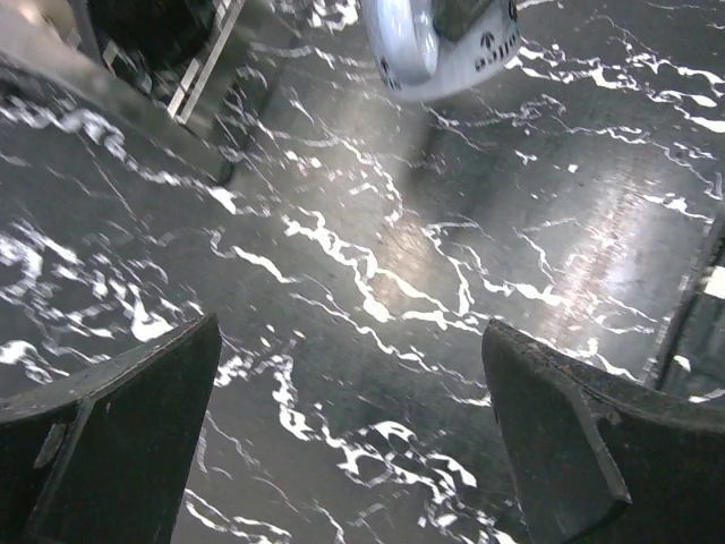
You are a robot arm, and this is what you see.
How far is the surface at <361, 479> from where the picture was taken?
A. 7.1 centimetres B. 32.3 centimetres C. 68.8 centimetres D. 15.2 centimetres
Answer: B. 32.3 centimetres
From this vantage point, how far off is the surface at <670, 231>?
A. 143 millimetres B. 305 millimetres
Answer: B. 305 millimetres
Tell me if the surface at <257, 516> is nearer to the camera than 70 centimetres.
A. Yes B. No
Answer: A. Yes
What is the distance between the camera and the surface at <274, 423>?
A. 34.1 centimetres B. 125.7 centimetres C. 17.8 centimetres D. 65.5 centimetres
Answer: A. 34.1 centimetres
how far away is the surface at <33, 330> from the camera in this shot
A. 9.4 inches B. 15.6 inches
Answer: B. 15.6 inches
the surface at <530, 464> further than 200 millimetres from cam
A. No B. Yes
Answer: A. No
